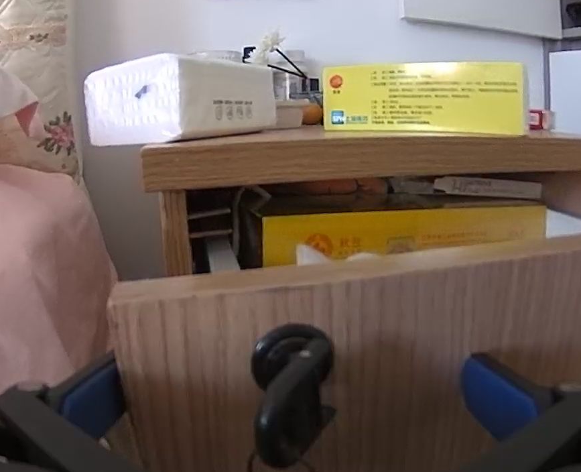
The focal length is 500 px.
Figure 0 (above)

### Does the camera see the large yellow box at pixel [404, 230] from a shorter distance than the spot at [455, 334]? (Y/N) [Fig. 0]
N

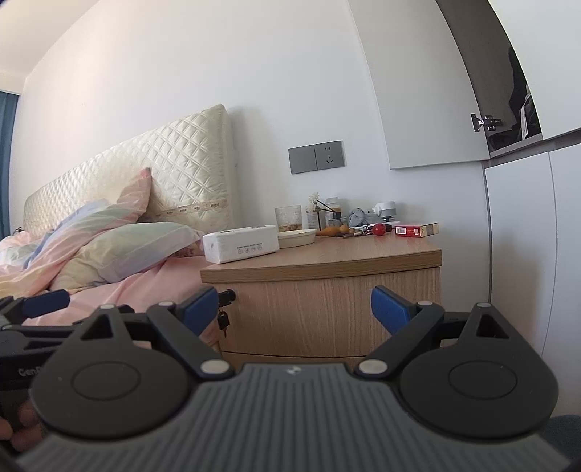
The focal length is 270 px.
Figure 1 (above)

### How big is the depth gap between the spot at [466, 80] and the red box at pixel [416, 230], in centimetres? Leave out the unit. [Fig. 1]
18.3

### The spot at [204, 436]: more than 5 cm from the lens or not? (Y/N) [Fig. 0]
Y

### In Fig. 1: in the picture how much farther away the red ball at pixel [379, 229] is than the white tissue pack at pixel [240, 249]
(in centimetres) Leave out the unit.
8.3

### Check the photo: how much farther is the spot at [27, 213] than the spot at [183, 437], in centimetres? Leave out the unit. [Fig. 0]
20.3

